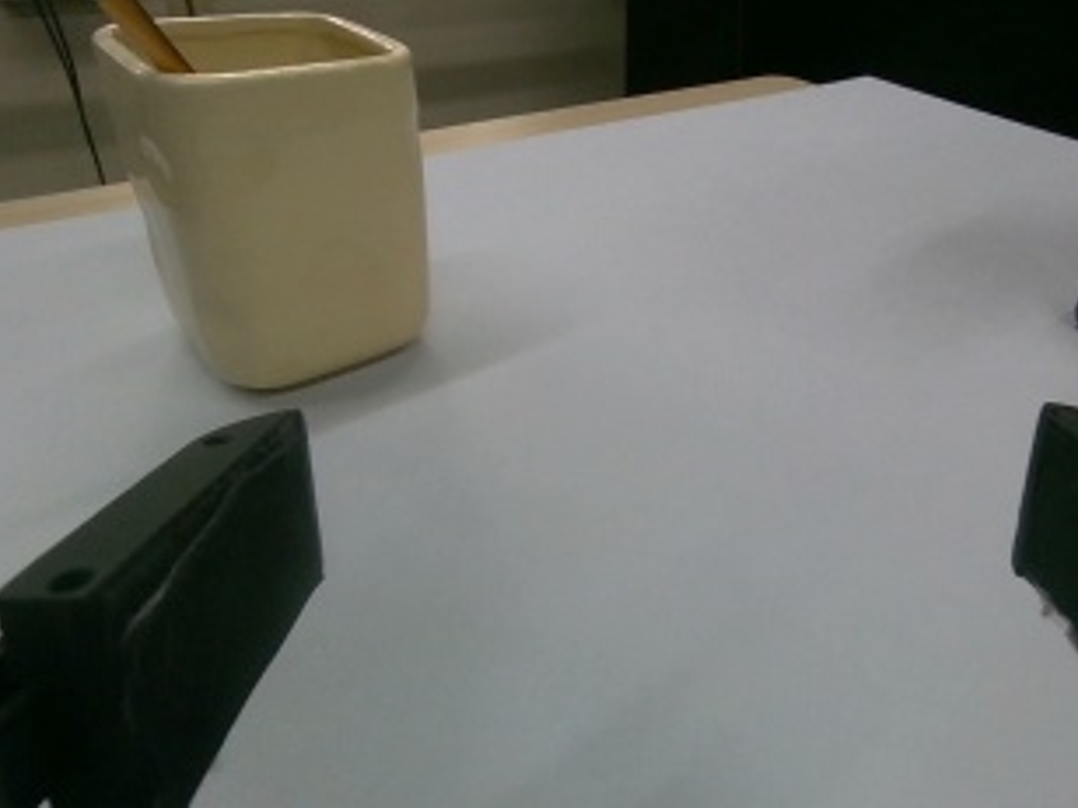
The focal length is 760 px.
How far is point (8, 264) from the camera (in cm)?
33.9
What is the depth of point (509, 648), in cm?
19.5
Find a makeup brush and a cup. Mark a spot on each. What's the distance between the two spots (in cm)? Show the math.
Makeup brush: at (162, 50), depth ~ 20.6 cm
Cup: at (267, 141), depth ~ 22.1 cm
Difference in the image plane ~ 3.1 cm
Depth difference = 22.1 - 20.6 = 1.5 cm
Straight-line distance = sqrt(difference in the image plane**2 + depth difference**2) = sqrt(3.1**2 + 1.5**2) = 3.4 cm
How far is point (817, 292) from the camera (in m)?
0.361
